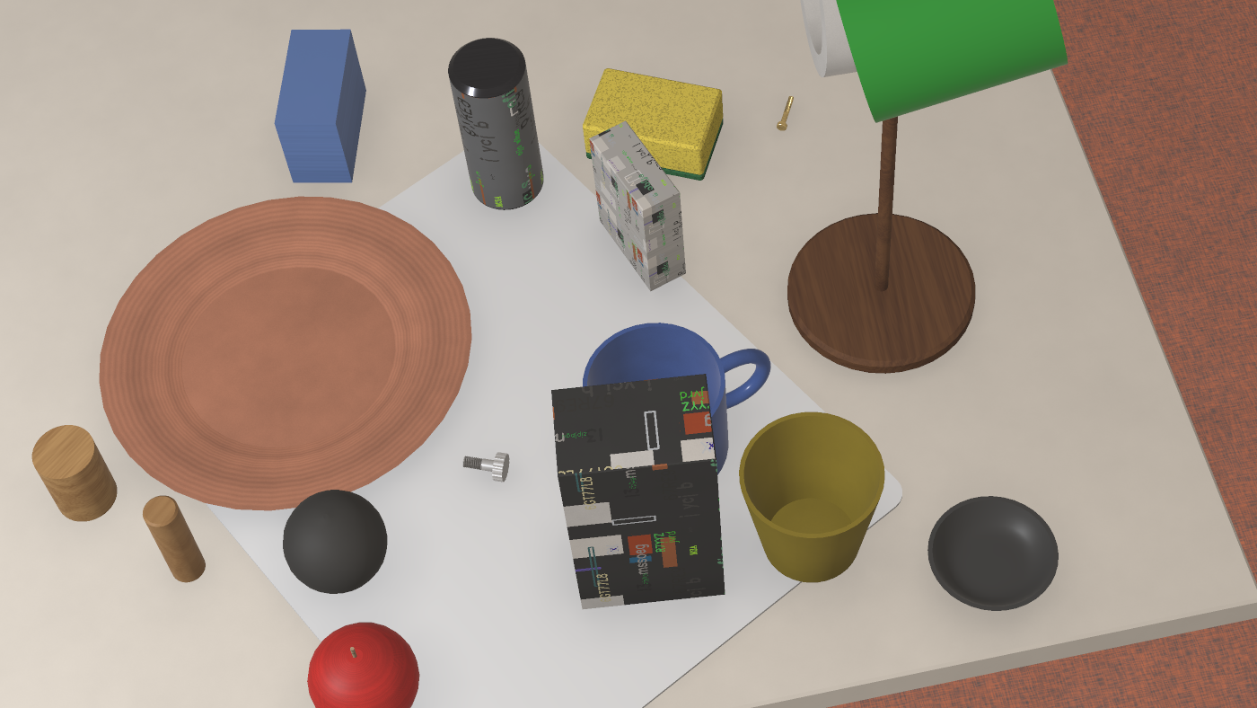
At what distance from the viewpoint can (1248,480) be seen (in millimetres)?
2329

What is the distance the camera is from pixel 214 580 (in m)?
1.434

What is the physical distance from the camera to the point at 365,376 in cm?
150.7

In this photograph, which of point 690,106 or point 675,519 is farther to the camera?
point 690,106

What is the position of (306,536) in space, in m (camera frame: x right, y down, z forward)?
(-0.202, 0.115, 1.374)

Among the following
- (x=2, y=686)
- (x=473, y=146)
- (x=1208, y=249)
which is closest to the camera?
(x=2, y=686)

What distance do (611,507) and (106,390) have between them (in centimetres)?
41.0

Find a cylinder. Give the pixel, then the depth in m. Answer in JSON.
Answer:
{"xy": [74, 473], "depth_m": 1.419}

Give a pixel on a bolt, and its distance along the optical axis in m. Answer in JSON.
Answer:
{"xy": [782, 123], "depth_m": 1.602}

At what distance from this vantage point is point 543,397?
1.493 metres

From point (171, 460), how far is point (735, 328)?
1.293 ft

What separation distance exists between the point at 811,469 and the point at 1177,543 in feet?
0.785

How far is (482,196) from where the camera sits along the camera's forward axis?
5.160 feet

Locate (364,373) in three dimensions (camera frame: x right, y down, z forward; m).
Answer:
(-0.182, 0.013, 1.508)

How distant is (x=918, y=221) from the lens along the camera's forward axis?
1.538m

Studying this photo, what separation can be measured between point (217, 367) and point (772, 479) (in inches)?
15.81

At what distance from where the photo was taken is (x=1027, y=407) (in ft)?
4.809

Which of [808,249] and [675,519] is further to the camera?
[808,249]

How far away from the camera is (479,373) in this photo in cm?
150.7
